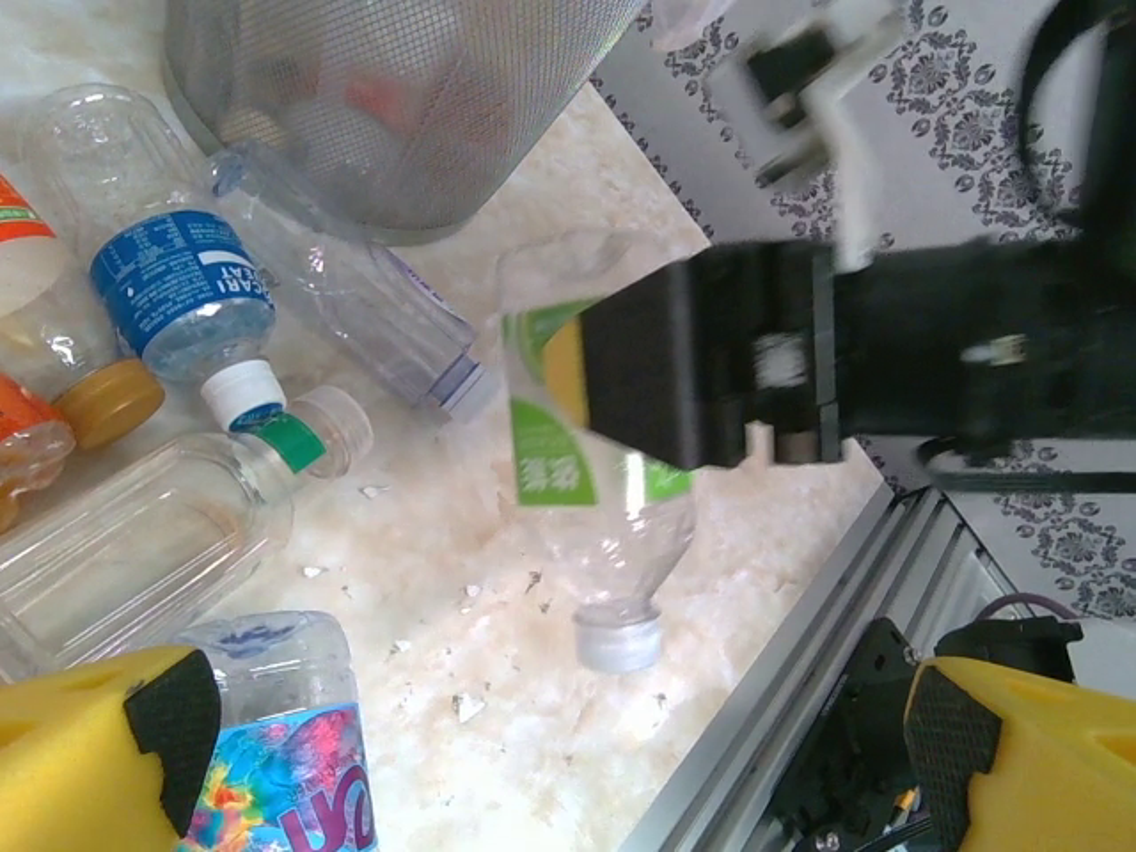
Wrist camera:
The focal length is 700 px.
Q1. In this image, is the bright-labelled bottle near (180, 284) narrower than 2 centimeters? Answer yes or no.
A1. No.

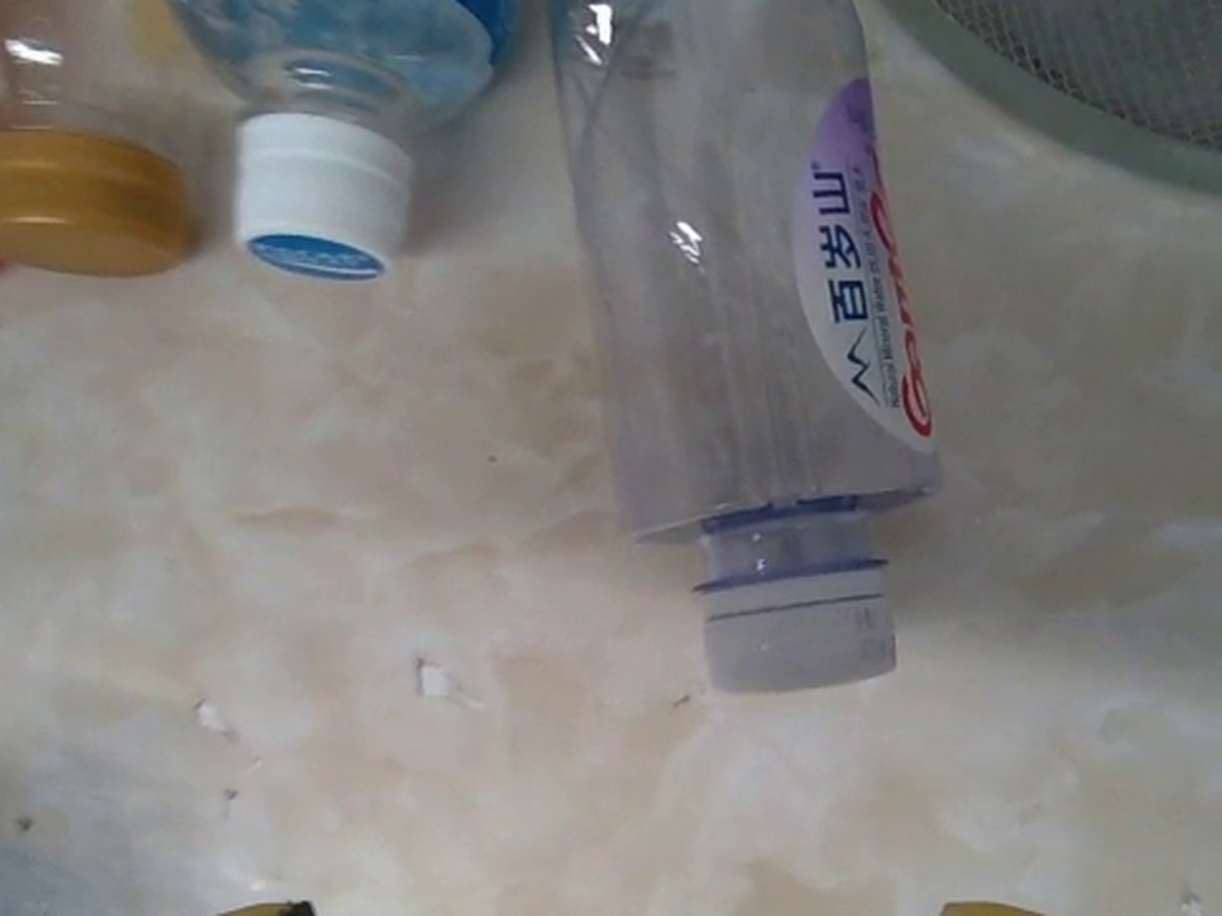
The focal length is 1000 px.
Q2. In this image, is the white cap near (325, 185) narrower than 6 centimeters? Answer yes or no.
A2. Yes.

